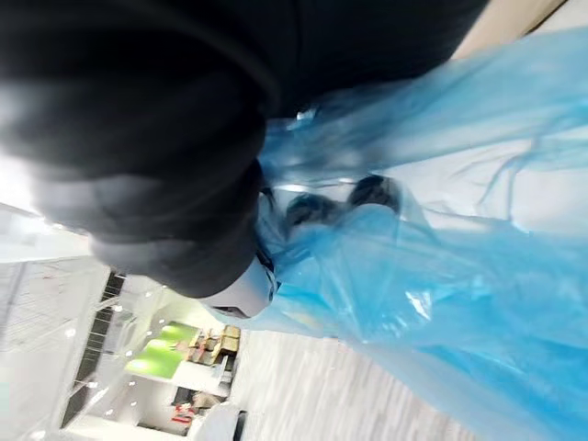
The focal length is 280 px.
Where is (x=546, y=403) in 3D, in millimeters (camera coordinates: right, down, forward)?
(108, 71, 113)

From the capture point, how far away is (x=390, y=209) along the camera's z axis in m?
0.126

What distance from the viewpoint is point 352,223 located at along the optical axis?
0.120 metres

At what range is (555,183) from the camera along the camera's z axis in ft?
0.636

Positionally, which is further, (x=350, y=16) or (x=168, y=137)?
(x=350, y=16)

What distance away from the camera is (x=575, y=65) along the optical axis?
17.0 cm

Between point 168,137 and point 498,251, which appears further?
point 498,251

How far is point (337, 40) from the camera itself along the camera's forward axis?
0.080 meters

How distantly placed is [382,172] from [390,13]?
121 mm

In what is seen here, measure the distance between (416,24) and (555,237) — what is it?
109 millimetres

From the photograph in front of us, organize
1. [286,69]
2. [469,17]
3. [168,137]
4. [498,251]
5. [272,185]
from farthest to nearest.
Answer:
[272,185]
[498,251]
[469,17]
[286,69]
[168,137]

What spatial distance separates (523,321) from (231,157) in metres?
0.139

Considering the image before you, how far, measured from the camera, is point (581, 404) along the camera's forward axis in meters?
0.105

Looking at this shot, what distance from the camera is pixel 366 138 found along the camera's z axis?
17.1 cm

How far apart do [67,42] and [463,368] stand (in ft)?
0.568

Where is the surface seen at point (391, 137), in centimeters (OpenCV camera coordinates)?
(6.7, -6.0, 17.6)

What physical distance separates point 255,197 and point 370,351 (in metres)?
0.118

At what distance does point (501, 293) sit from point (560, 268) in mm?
25

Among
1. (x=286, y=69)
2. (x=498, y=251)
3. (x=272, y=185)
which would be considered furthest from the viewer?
(x=272, y=185)

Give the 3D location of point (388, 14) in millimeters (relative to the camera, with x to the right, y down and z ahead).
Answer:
(29, -61, 78)

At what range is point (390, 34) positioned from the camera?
8.5 centimetres

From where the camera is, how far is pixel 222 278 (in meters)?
0.085

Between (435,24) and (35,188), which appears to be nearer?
(35,188)
